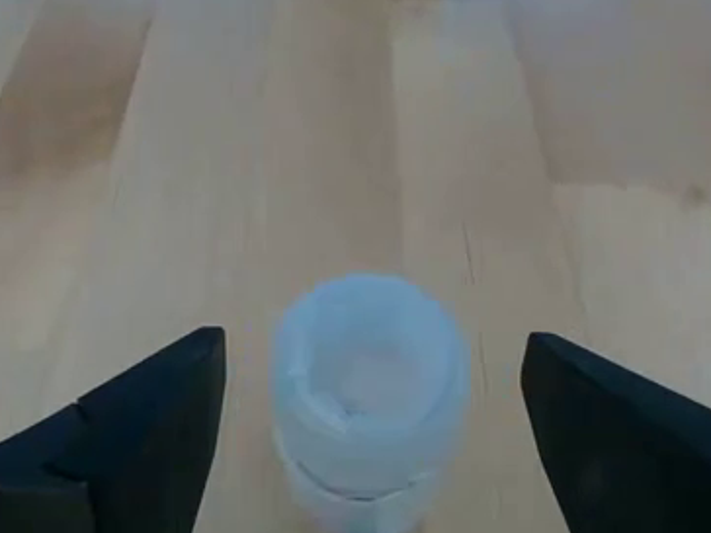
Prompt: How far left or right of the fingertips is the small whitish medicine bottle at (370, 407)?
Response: Left by 0.2 cm.

